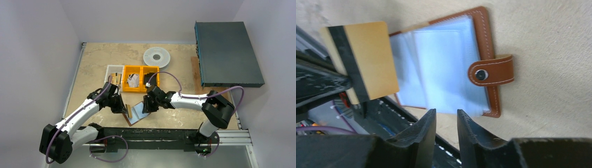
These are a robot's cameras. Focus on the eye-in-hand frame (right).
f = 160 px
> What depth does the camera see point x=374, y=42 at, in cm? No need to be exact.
16
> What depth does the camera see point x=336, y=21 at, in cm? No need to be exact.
26
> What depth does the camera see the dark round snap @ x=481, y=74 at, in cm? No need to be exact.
12
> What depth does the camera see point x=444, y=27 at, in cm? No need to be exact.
14
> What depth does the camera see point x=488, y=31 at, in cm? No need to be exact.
13
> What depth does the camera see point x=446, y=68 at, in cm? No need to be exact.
16
